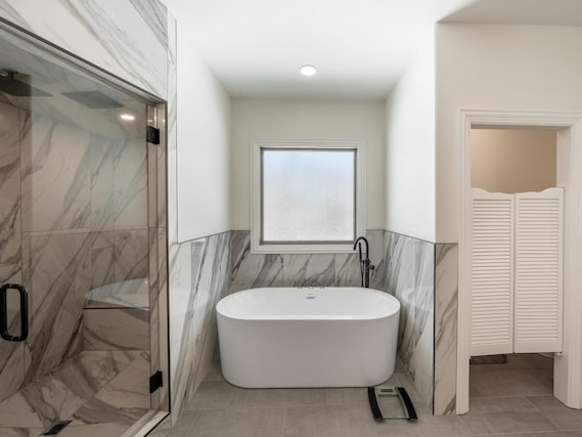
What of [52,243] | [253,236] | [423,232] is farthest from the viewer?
[253,236]

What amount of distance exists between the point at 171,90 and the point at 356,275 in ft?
8.16

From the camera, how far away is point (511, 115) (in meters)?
2.03

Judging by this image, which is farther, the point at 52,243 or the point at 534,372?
the point at 534,372

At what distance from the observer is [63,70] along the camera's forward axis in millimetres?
1533

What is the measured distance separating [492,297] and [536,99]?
4.61 feet

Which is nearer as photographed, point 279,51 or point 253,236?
point 279,51

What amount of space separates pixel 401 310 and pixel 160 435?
6.76 ft

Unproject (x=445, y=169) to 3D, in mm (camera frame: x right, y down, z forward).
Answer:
(1048, -333, 2039)

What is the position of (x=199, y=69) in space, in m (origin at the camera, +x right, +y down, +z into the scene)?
(-0.74, -1.22, 2.54)

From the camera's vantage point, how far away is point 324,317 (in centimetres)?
231

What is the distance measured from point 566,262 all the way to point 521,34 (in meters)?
1.62

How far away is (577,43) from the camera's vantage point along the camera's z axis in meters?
2.03

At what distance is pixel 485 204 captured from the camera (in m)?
2.11

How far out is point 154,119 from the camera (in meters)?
2.02

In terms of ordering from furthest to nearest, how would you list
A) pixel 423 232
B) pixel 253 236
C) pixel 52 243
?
pixel 253 236
pixel 423 232
pixel 52 243

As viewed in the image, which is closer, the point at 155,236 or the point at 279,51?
the point at 155,236

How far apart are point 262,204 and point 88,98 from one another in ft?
6.51

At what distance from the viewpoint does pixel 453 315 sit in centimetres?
205

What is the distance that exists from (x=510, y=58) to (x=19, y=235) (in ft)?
10.6

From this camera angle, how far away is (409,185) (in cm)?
257

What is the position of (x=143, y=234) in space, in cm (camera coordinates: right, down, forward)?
(-94, 10, 201)

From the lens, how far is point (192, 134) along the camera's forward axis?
93.8 inches
